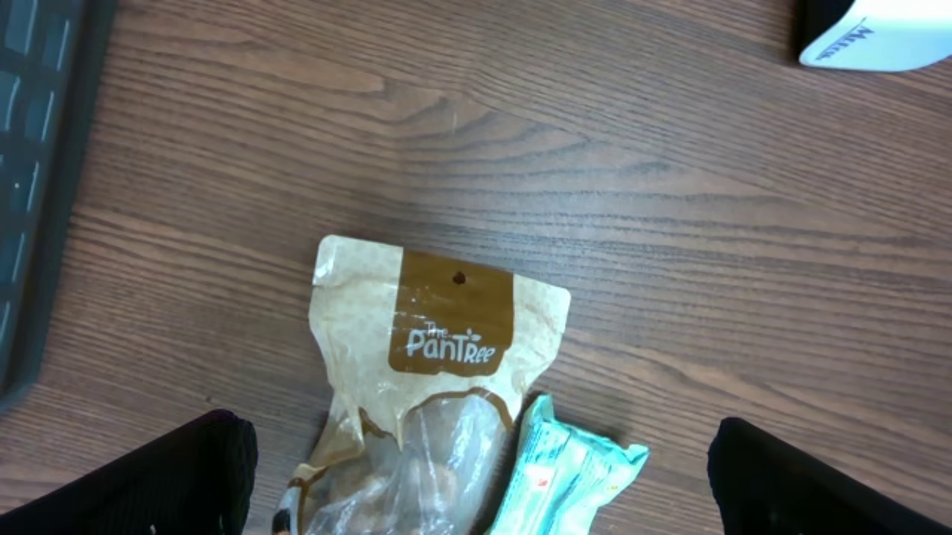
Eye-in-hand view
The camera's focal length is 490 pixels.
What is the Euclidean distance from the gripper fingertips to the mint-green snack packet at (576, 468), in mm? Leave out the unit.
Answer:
204
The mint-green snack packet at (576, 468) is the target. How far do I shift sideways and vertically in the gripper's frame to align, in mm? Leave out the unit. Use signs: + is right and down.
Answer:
57, 150
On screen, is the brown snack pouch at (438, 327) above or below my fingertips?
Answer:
above
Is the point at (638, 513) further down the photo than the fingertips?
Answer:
yes
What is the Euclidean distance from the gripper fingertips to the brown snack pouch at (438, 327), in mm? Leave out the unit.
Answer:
160
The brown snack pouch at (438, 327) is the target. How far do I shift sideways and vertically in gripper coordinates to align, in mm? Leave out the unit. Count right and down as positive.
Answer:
-20, 67
